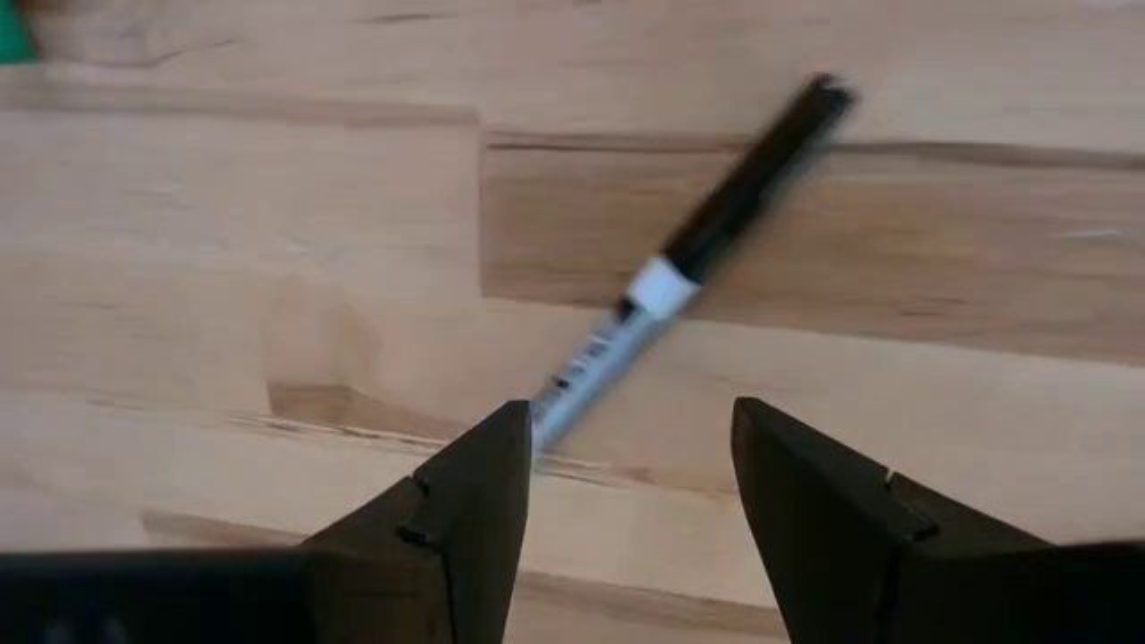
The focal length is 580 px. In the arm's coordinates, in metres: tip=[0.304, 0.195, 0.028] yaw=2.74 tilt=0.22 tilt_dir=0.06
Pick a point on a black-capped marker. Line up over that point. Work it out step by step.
Black-capped marker: at (687, 251)
Spot straight below the gripper: (656, 332)
Gap right in the image ≈ 0.006 m
Gap up in the image ≈ 0.021 m
Image right, in the arm's axes = (cos(yaw), sin(yaw)) = (cos(2.74), sin(2.74)) = (-0.920, 0.391)
Image up, in the arm's axes = (-sin(yaw), cos(yaw)) = (-0.391, -0.920)
Move = gap right · image right + gap up · image up = 0.006 · (-0.920, 0.391) + 0.021 · (-0.391, -0.920) = (-0.014, -0.017) m
New position = tip + move = (0.304, 0.195) + (-0.014, -0.017) = (0.290, 0.178) m
Length of the move = √((-0.014)² + (-0.017)²) = 0.022 m
Already lined up (within 0.02 m)? 0.022 ≥ 0.02, so no
